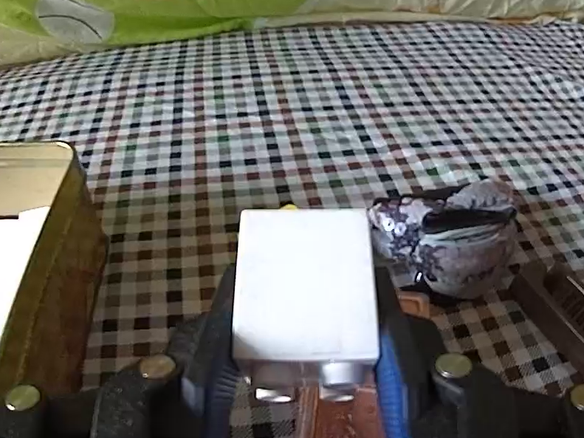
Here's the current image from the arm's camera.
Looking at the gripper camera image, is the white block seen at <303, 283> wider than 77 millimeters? no
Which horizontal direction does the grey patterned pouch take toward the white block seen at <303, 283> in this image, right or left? left
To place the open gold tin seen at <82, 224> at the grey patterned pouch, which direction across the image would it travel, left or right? right
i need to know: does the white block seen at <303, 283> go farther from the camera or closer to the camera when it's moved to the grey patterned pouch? farther
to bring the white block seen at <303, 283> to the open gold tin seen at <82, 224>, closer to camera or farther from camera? farther
